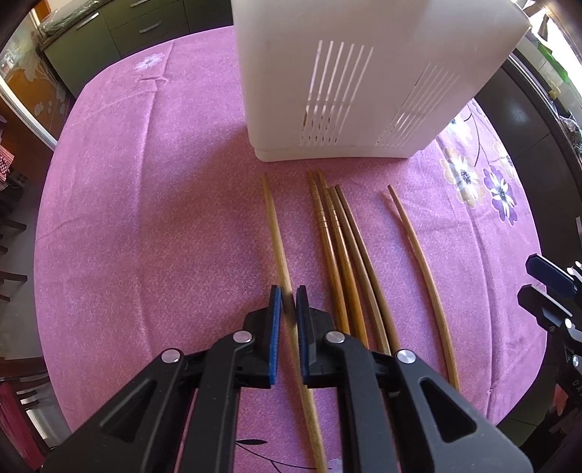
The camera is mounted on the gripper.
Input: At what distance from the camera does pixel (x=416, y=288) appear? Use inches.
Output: 5.5 inches
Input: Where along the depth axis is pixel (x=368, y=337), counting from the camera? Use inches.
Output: 5.0 inches
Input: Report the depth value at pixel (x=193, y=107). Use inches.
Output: 6.5 inches
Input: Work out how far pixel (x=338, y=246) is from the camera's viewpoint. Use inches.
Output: 5.5 inches
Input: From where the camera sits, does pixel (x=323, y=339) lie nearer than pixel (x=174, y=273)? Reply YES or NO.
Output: YES
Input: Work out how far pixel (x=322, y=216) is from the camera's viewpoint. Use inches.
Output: 5.6 inches
